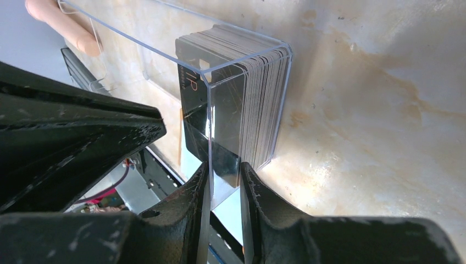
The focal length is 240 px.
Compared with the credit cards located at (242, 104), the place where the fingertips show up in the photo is lower.
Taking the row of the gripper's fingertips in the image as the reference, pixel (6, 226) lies below it.
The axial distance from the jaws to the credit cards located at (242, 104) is 0.008 meters.
